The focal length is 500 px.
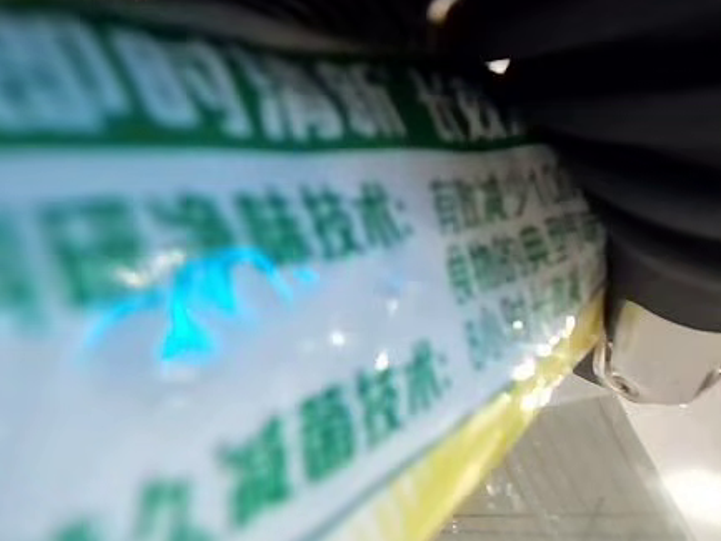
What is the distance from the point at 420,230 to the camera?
6.0 centimetres

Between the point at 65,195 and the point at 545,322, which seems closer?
the point at 65,195

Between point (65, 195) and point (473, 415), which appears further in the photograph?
point (473, 415)

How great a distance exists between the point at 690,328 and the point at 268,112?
0.259 feet

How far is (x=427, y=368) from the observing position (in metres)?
0.062

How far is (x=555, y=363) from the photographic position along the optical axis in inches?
3.08

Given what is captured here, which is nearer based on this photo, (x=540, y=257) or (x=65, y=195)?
(x=65, y=195)

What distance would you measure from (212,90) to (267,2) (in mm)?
29

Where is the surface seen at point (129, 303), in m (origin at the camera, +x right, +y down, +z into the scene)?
(-0.019, 0.003, 0.046)

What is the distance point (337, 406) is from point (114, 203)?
2.9 centimetres

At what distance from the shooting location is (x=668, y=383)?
0.333ft

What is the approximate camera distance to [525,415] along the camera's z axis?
3.03 inches

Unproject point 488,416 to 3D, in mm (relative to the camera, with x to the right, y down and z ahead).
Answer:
(18, 21, 70)

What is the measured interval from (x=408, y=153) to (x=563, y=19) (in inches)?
0.88

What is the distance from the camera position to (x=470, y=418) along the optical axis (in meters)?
0.068

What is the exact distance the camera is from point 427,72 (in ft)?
0.203

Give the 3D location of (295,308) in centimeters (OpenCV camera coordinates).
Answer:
(-0.6, 0.4, 5.1)

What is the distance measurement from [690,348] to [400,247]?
0.067m

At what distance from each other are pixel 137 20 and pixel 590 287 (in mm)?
70

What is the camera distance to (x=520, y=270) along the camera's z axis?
0.069m

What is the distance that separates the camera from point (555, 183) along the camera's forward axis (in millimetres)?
71
